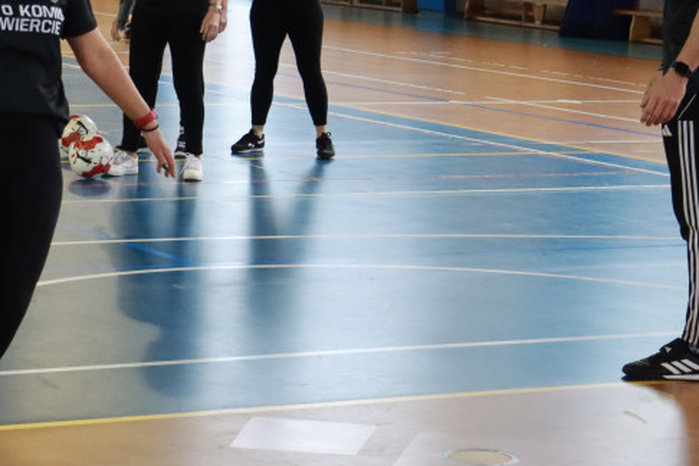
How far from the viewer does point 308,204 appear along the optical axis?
353 inches

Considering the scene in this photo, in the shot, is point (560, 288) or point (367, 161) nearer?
point (560, 288)

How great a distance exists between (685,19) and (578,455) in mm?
1649

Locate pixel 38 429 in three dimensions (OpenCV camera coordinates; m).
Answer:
(-0.86, 0.54, 4.93)

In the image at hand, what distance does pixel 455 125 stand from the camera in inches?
491

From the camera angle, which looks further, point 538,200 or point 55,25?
point 538,200

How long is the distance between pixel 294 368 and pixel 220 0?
13.4 feet

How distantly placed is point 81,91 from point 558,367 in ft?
25.3

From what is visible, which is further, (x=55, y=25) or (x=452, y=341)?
(x=452, y=341)

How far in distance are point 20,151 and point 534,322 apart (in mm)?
2793

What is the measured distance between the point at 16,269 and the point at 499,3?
18961 mm

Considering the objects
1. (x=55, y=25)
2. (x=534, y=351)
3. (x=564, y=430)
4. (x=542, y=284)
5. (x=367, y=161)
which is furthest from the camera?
(x=367, y=161)

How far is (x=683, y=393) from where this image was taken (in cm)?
569

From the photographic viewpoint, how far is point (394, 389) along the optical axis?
218 inches

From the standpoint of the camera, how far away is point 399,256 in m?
7.70

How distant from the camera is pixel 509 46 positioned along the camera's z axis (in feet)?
62.2

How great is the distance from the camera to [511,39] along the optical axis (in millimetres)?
19879

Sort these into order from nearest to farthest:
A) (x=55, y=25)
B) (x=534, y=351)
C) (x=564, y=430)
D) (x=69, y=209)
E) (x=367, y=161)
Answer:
(x=55, y=25) → (x=564, y=430) → (x=534, y=351) → (x=69, y=209) → (x=367, y=161)

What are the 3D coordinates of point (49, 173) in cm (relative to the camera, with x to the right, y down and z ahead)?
(-73, -14, 430)

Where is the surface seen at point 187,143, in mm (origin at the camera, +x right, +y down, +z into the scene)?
(-874, -485, 9591)

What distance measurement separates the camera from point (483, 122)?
12.7 meters

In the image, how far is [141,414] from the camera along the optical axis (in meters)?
5.12

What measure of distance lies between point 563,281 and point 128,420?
2.74m
